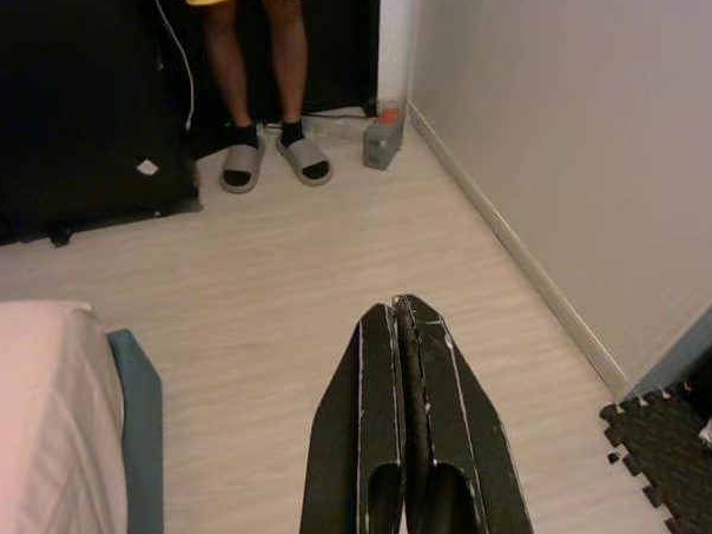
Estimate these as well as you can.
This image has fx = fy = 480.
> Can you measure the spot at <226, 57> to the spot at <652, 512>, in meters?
about 1.329 m
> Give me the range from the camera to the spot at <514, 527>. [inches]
about 2.5 in
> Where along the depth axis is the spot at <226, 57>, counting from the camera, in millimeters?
about 1231 mm
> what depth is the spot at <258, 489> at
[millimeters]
about 843 mm
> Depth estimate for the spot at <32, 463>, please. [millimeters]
about 495 mm
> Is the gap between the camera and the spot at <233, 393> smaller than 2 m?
yes
